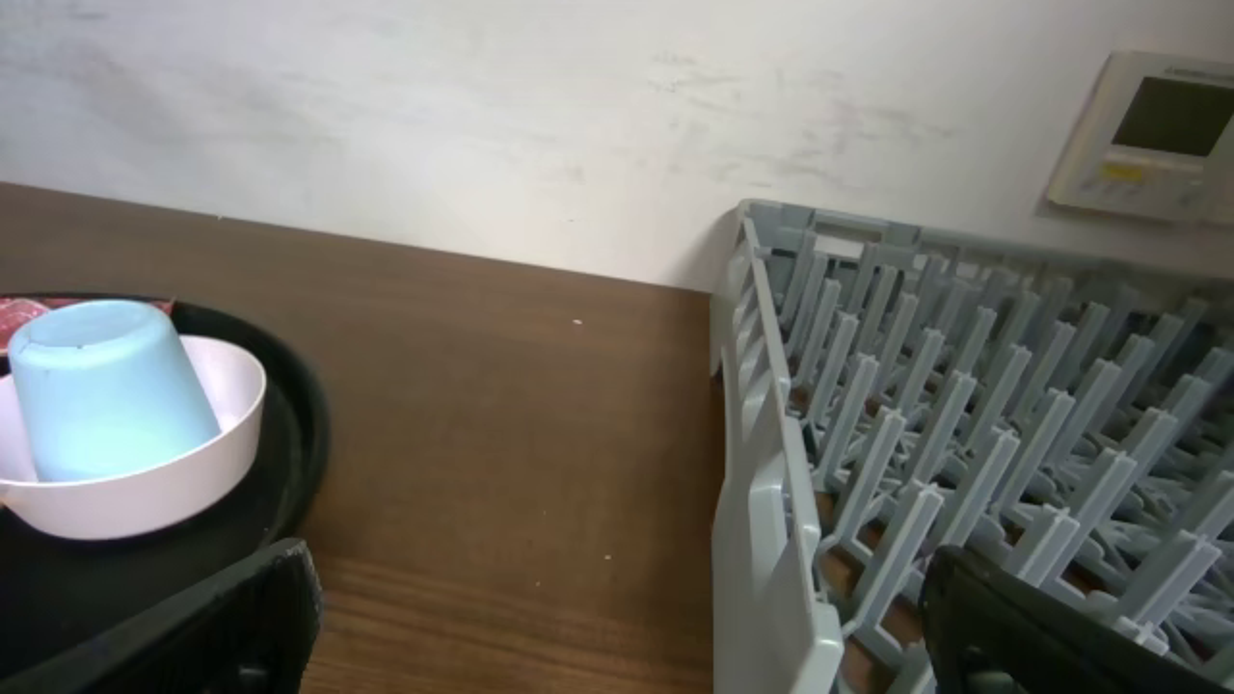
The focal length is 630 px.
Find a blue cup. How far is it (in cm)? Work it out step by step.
Position in the image: (118, 415)
Endpoints: (90, 302), (133, 471)
Apparent size = √((133 - 90)² + (471 - 302)²) = 174 px
Real size ≈ 7.6 cm
Distance = focal length × real size / apparent size = 630 × 7.6 / 174 = 27.5 cm
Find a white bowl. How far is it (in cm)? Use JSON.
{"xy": [126, 504], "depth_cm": 26.2}
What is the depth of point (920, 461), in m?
0.366
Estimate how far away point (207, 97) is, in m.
0.577
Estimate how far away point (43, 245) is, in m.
0.528
